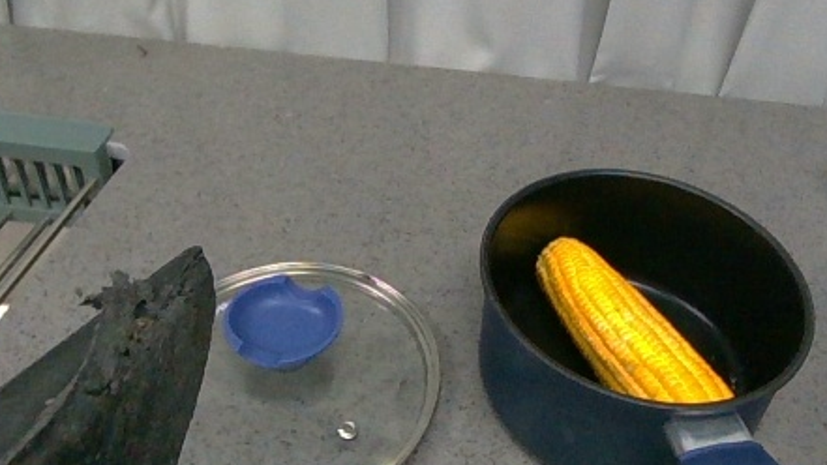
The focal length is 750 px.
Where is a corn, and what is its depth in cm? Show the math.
Pixel: (636, 353)
Endpoints: (593, 366), (653, 306)
Apparent size = sqrt((653 - 593)**2 + (366 - 306)**2) = 85 px
Real size ~ 4.6 cm
Distance = focal length * real size / apparent size = 750 * 4.6 / 85 = 40.6 cm
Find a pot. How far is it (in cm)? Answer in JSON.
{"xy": [711, 269], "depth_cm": 44.9}
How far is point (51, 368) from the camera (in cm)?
7.3
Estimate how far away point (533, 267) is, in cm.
45.9
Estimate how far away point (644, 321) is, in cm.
38.7
